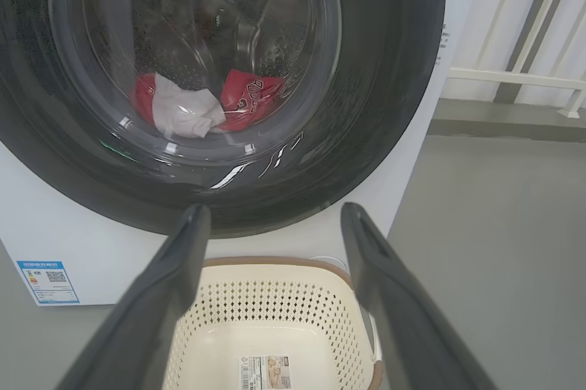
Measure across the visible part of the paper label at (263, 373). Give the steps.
Actual size ≈ 8.1 cm
Edge pixels: (240, 374), (289, 372)
Size in the image = √((289 - 240)² + (374 - 372)²) = 49 px
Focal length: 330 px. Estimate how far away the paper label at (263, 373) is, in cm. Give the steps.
Distance from the camera = focal length · actual size / size in the image = 330 · 8.1 / 49 = 54.6 cm
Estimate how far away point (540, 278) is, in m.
0.772
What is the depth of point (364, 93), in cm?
36.7
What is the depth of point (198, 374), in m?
0.531
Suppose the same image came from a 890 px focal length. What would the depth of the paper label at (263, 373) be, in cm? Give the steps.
Distance from the camera = focal length · actual size / size in the image = 890 · 8.1 / 49 = 147.1 cm
